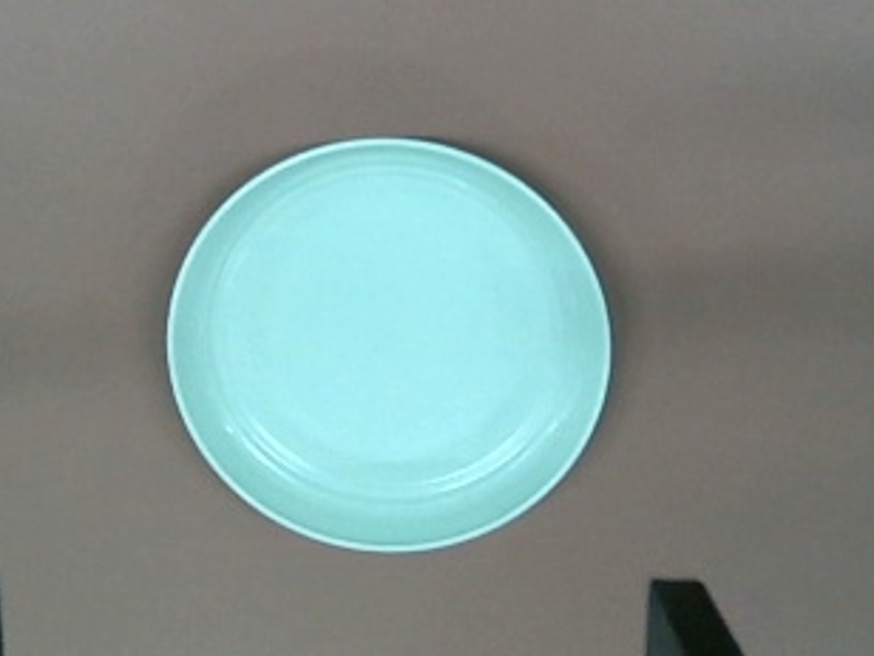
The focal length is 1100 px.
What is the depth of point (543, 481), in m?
0.514
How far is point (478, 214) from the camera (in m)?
0.496
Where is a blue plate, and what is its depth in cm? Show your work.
Location: (390, 313)
Edge pixels: (168, 345), (608, 345)
Size in the image = 608 - 168 = 440 px
Physical size ≈ 20.0 cm
Distance from the camera = focal length × physical size / size in the image = 1100 × 20.0 / 440 = 50.0 cm
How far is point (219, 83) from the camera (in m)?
0.491
